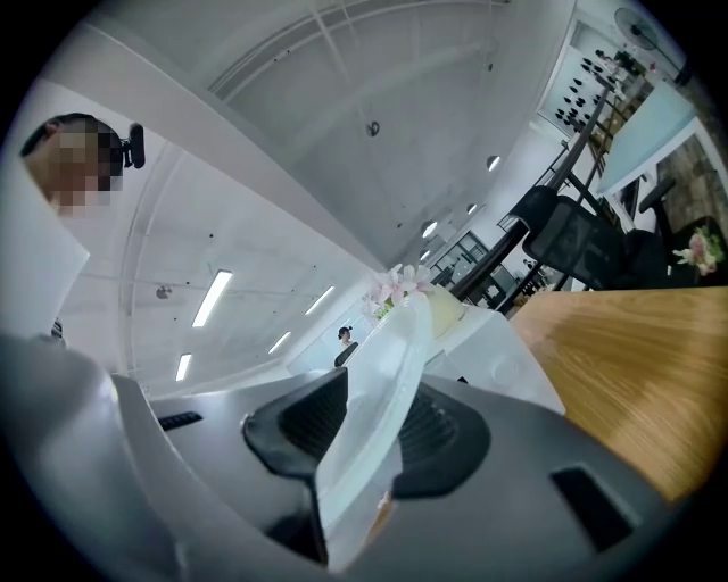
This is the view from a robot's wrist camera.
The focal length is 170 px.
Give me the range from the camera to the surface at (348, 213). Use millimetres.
2682 mm
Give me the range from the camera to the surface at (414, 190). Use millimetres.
3144 mm
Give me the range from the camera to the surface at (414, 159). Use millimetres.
2538 mm
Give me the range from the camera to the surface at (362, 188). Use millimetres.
2456 mm
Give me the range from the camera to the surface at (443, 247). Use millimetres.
6089 mm
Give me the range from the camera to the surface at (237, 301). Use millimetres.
2790 mm
